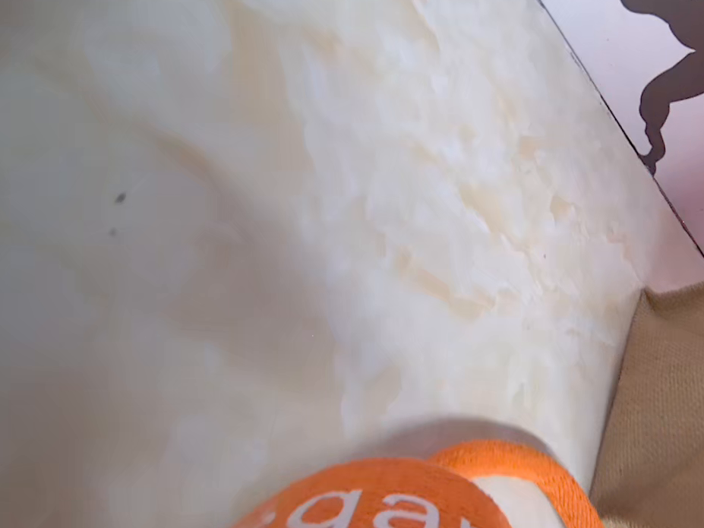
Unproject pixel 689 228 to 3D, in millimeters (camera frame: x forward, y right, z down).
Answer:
(445, 331, -37)

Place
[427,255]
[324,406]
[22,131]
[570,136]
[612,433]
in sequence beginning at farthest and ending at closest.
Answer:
1. [570,136]
2. [612,433]
3. [427,255]
4. [324,406]
5. [22,131]

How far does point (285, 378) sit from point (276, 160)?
67mm

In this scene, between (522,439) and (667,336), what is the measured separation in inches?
5.21

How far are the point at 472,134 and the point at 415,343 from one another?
10.7 centimetres

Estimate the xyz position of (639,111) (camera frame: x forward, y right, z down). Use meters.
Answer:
(0.386, 0.234, -0.121)

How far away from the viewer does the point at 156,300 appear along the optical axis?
15.5 cm

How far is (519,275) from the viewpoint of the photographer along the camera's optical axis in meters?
0.247

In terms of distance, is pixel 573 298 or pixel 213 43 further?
pixel 573 298

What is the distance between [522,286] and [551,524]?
0.111 meters

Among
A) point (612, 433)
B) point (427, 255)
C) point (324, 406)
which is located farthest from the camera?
point (612, 433)

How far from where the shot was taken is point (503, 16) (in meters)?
0.292

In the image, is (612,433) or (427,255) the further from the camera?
(612,433)

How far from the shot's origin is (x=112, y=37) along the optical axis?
0.550 feet

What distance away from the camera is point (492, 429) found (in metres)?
0.212

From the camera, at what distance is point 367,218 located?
0.201 metres

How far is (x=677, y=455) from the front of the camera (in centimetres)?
21.5

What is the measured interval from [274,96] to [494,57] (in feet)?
0.467

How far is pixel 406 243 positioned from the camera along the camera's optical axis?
0.210 meters

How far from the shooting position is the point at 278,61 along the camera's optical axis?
196mm

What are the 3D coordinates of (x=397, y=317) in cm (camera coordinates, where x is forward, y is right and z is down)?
(19.8, 1.8, 1.9)

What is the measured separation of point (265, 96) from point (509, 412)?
15.3cm

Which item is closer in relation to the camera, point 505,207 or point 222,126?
point 222,126
